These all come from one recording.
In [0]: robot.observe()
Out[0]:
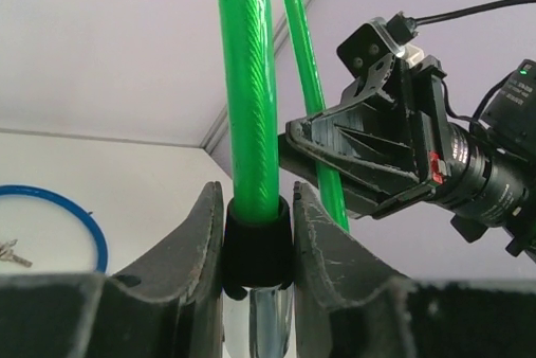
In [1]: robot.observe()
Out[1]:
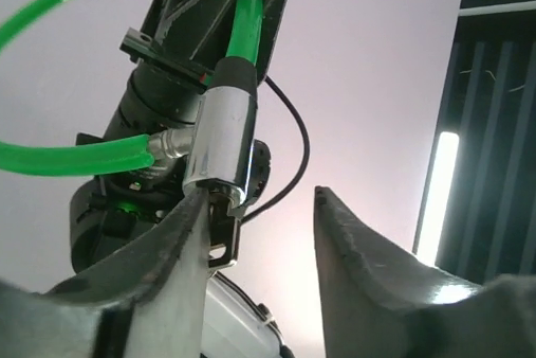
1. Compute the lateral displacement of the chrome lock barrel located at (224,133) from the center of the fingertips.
Left: 1.3 centimeters.
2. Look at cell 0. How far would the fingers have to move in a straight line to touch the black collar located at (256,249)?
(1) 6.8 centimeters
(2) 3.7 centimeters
2
